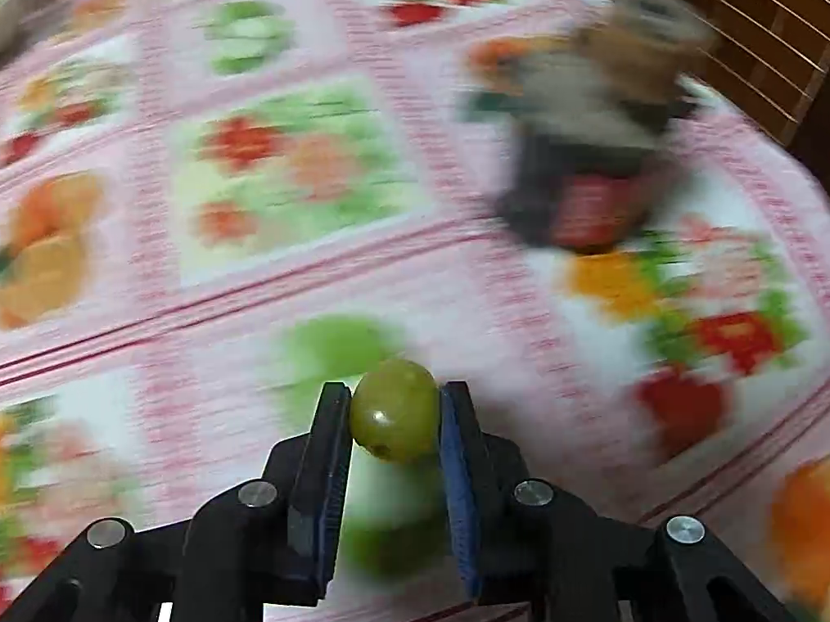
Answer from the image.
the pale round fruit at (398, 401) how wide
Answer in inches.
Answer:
0.8 inches
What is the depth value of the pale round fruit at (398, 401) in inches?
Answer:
4.5 inches
